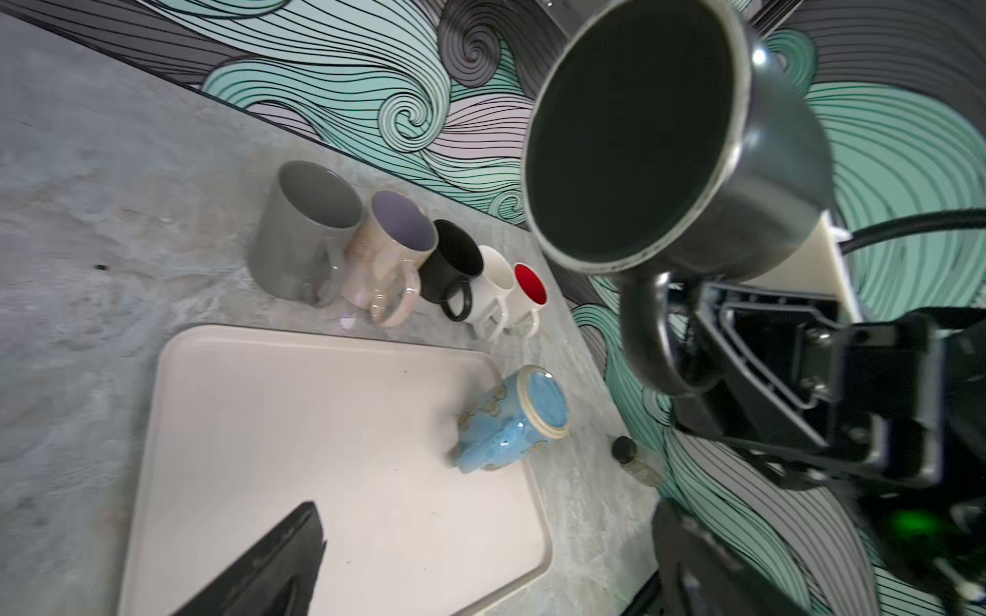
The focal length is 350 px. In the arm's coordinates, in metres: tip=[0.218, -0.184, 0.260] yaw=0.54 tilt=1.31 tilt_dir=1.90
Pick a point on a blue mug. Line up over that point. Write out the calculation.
Blue mug: at (512, 422)
Going straight down, the gripper lands at: (257, 606)
Error right in the image: about 0.166 m
Error up in the image: about 0.148 m
Image right, in the arm's axes = (cos(yaw), sin(yaw)) = (cos(0.54), sin(0.54)) = (0.858, 0.514)
Image up, in the arm's axes = (-sin(yaw), cos(yaw)) = (-0.514, 0.858)
Move = error right * image right + error up * image up = 0.166 * (0.858, 0.514) + 0.148 * (-0.514, 0.858) = (0.066, 0.212) m
New position = tip + move = (0.218, -0.184) + (0.066, 0.212) = (0.284, 0.028) m
Length of the move = sqrt(0.066^2 + 0.212^2) = 0.222 m
Lined up already (within 0.02 m)? 0.222 >= 0.02, so no
